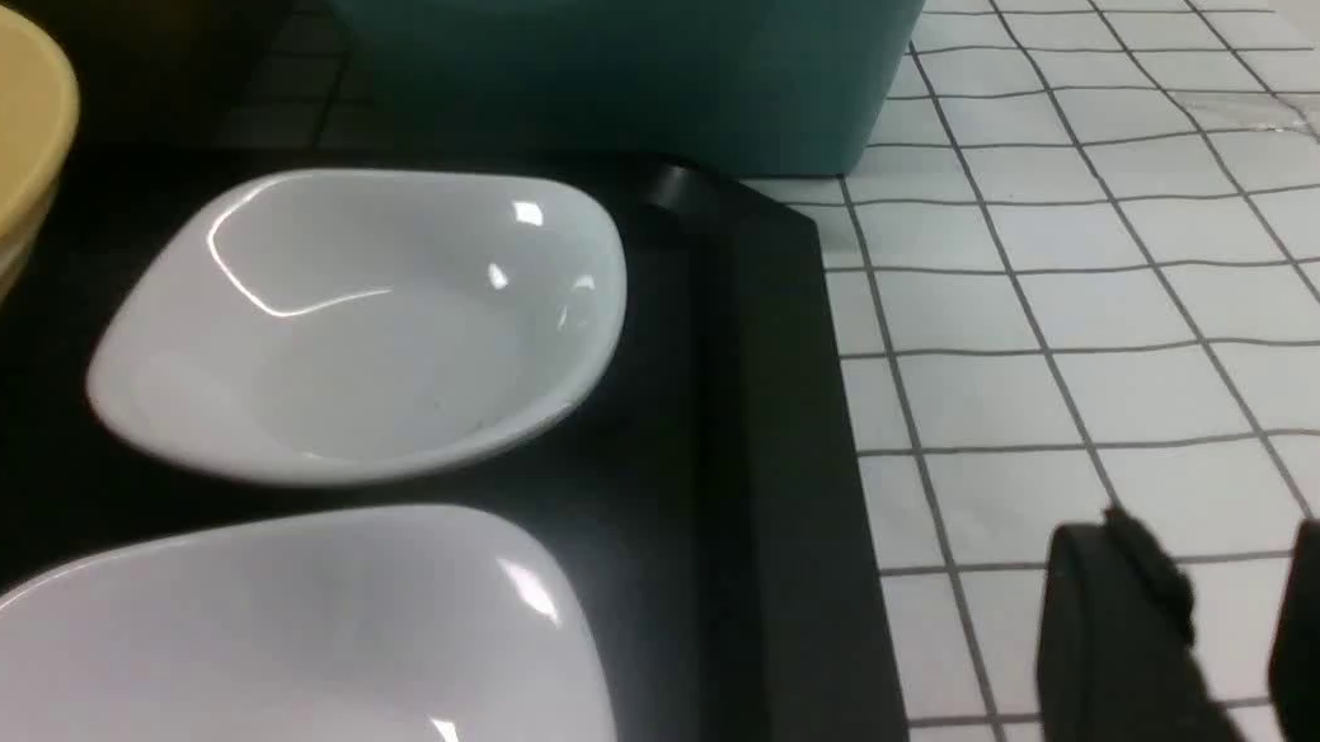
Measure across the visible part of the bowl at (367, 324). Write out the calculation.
Physical size ≈ 13.0 cm
Edges: (108, 327), (620, 327)
Apparent size = 620 - 108 = 512 px
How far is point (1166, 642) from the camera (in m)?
0.090
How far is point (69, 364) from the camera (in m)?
0.315
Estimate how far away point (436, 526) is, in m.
0.234
